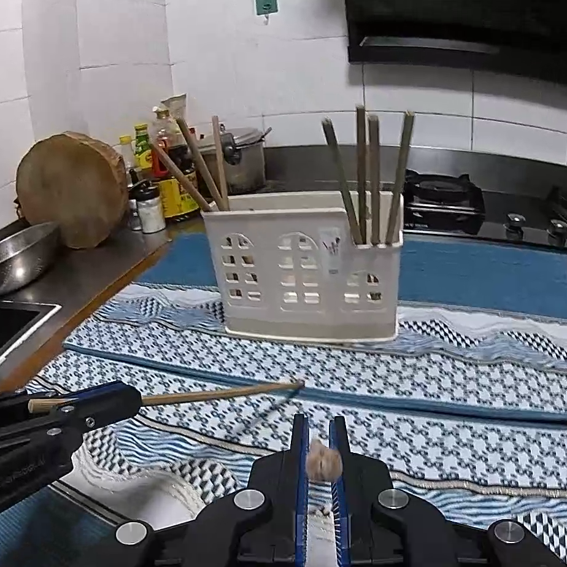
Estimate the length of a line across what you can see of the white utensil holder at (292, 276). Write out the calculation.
True size: about 18.7 cm
Opposite edges: (213, 266), (399, 266)
Size in pixels = 399 - 213 = 186 px
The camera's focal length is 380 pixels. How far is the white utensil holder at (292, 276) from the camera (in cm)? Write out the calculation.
Distance from the camera = focal length * true size / size in pixels = 380 * 18.7 / 186 = 38.2 cm
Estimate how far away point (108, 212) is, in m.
0.744
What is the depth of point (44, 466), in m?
0.113
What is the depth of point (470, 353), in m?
0.364
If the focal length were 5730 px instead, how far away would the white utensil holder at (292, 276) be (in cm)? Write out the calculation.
Distance from the camera = focal length * true size / size in pixels = 5730 * 18.7 / 186 = 576.1 cm
